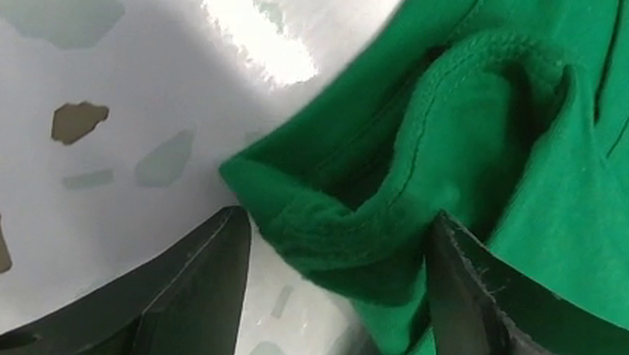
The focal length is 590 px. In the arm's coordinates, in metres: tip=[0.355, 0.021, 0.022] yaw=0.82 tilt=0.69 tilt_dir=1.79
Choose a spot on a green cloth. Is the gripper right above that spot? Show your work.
Green cloth: pixel (601, 80)
Going straight down, the gripper lands at: (334, 221)
Error right in the picture ≈ 0.101 m
Error up in the picture ≈ 0.025 m
Picture right, in the arm's axes = (cos(yaw), sin(yaw)) = (cos(0.82), sin(0.82)) = (0.682, 0.731)
Picture up, in the arm's axes = (-sin(yaw), cos(yaw)) = (-0.731, 0.682)
Move = error right × picture right + error up × picture up = 0.101 × (0.682, 0.731) + 0.025 × (-0.731, 0.682) = (0.051, 0.091) m
Goal = tip + move = (0.355, 0.021) + (0.051, 0.091) = (0.406, 0.112) m
Length of the move = √(0.051² + 0.091²) = 0.104 m
Lined up (within 0.02 m)? 0.104 ≥ 0.02, so no
